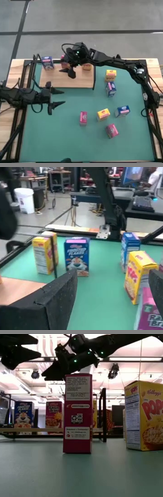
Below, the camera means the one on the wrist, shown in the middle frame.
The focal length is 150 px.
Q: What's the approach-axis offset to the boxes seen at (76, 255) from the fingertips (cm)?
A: roughly 30.5 cm
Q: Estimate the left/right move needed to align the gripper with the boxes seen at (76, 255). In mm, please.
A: 81 mm to the left
